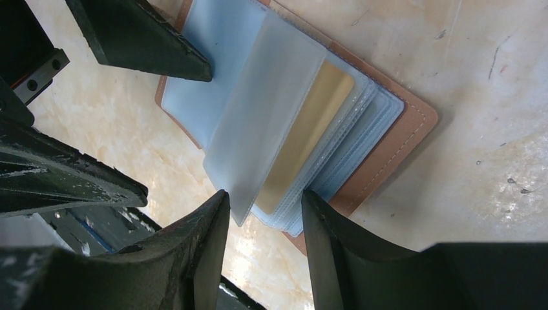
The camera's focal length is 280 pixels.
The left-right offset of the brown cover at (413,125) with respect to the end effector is 2.5 inches right.
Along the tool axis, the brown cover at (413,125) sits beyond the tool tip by 0.3 inches.
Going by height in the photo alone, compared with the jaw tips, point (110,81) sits higher.
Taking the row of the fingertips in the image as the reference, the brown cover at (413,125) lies above it.
